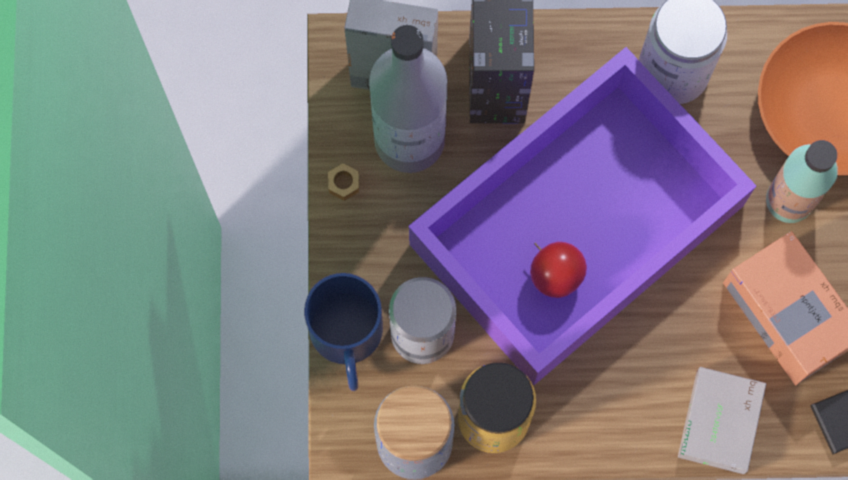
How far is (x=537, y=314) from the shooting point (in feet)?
6.31

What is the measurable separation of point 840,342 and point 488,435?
14.84 inches

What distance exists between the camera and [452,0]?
302.2 cm

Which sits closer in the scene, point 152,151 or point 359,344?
point 359,344

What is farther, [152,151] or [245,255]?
[245,255]

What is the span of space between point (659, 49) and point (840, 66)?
243 mm

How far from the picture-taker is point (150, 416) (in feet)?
6.92

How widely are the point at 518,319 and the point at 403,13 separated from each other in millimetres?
346

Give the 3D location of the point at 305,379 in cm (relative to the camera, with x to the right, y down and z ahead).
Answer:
(-18.6, 21.8, 286.4)

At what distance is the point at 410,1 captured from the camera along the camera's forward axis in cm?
302.2

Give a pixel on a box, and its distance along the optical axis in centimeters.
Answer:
(722, 420), 187.3 centimeters

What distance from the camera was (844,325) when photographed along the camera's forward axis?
1.86 meters

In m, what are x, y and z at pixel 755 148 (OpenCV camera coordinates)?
(0.358, -0.099, 1.973)

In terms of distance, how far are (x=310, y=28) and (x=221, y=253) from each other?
96.3 cm

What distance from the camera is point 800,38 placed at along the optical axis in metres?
1.97

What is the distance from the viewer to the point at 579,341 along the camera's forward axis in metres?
1.88

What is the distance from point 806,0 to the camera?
302.3 cm

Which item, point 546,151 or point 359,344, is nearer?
point 359,344
